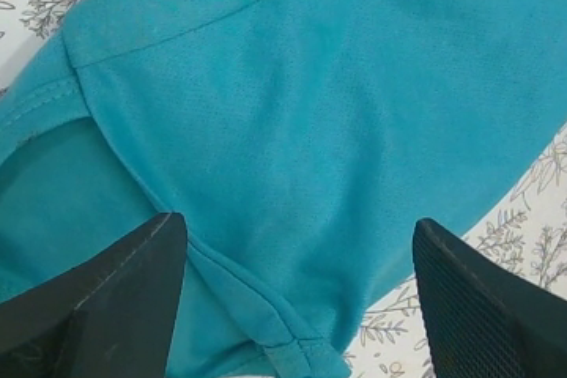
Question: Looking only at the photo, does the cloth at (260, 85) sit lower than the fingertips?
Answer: No.

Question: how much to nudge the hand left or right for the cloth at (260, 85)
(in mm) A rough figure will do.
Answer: The lateral offset of the cloth at (260, 85) from the gripper fingertips is 12mm left.

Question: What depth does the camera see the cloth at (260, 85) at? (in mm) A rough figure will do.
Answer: The cloth at (260, 85) appears at a camera distance of 211mm.

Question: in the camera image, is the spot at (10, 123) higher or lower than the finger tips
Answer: The spot at (10, 123) is higher in the camera image.

